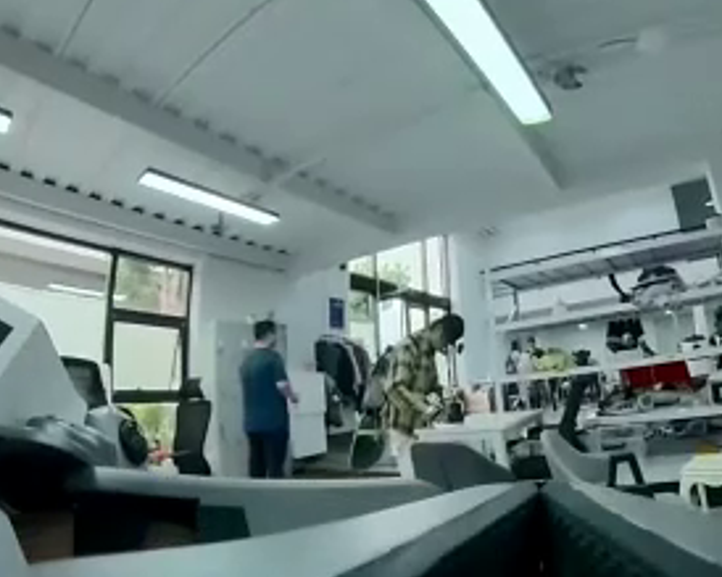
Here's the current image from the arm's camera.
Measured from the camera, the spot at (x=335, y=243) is 16.3 feet away.
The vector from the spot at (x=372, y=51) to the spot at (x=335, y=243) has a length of 9.5 feet.
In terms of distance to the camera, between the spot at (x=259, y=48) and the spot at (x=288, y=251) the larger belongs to the spot at (x=288, y=251).
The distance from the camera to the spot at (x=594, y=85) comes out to 7.2 feet.
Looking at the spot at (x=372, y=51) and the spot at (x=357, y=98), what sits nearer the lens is the spot at (x=372, y=51).
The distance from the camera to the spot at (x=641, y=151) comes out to 9.1 feet.
